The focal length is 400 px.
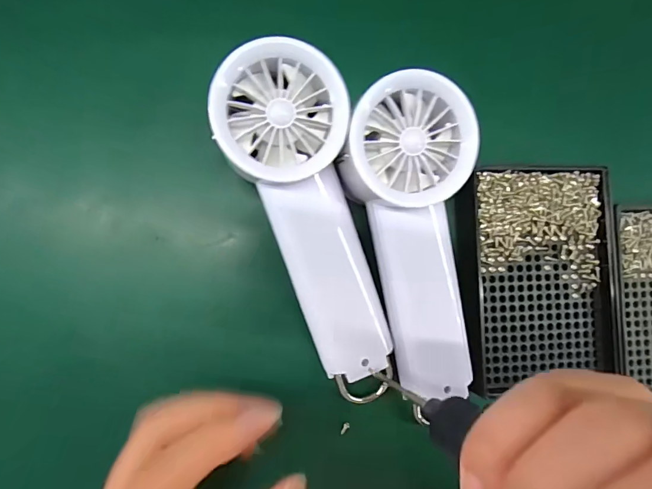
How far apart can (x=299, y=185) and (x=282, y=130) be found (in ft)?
0.103

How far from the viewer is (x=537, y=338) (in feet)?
0.824

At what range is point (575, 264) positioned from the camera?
0.843 feet

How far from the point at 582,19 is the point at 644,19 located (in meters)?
0.061

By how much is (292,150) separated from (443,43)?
46.4cm

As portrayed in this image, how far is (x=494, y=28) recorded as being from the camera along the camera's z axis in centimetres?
51.4

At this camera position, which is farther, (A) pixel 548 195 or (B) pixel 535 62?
(B) pixel 535 62

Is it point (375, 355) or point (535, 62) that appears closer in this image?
point (375, 355)

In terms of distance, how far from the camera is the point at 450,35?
543 mm

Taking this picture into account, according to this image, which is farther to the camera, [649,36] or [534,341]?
[649,36]

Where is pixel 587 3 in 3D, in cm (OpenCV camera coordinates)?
(28.3, -26.1, 44.3)

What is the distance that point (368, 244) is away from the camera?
224mm

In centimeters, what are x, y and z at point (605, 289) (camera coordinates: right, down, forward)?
(17.3, 2.8, 25.5)

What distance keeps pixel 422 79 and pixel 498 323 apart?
15.1 centimetres

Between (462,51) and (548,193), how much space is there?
37.3cm

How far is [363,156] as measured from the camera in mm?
191

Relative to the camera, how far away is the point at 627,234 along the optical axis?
257 millimetres

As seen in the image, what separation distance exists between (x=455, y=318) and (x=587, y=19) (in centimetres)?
42.1

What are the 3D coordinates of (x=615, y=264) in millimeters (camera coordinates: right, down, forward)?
(177, 12, 252)

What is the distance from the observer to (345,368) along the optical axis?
21.9cm

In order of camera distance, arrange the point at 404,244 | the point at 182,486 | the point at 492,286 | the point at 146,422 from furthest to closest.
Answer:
the point at 492,286 → the point at 404,244 → the point at 146,422 → the point at 182,486

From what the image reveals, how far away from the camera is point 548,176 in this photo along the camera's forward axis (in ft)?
0.833

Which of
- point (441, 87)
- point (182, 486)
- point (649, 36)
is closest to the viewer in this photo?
point (182, 486)
